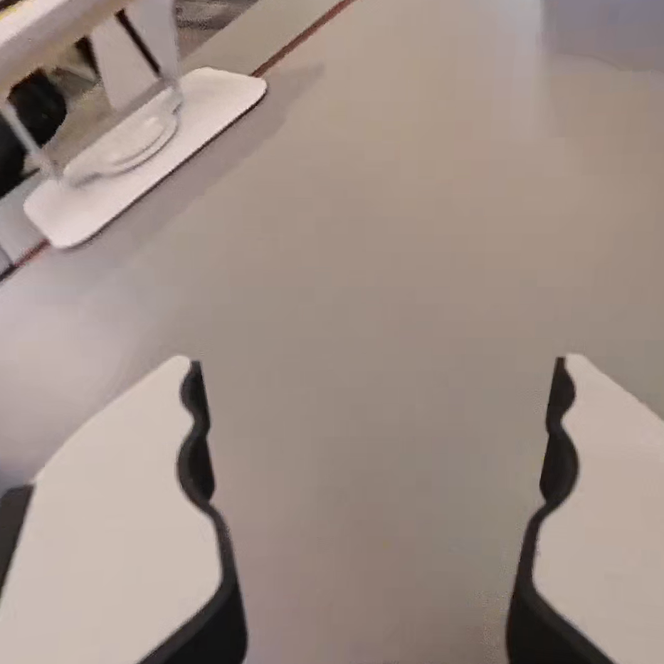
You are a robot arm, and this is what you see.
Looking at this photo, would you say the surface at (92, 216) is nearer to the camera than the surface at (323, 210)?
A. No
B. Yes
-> A.
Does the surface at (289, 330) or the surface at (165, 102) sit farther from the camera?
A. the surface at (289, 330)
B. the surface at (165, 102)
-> B.
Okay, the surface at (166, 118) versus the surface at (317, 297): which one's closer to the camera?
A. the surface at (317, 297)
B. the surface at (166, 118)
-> A.
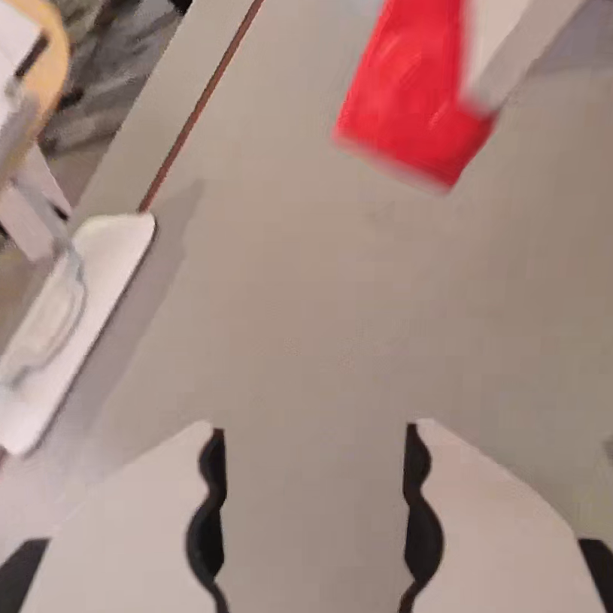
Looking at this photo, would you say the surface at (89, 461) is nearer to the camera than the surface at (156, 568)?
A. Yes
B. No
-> B.
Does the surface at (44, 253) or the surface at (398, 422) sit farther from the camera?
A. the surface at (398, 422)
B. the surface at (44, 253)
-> B.
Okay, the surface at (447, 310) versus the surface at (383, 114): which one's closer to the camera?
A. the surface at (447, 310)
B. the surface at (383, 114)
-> B.
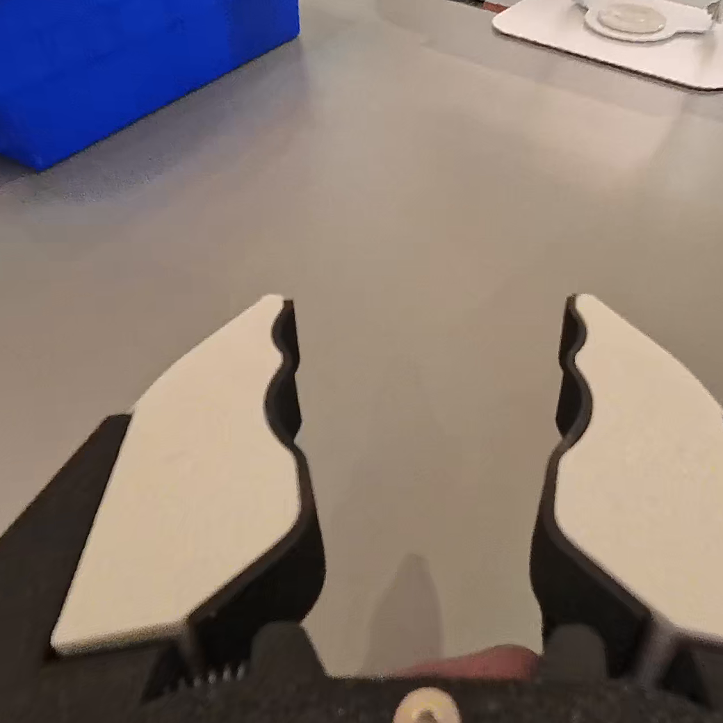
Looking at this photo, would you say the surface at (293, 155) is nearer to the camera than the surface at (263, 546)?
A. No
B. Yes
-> A.
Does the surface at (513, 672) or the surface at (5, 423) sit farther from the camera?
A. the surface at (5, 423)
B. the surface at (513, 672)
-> A.
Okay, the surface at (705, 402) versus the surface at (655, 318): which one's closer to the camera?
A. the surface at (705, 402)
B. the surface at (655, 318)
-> A.
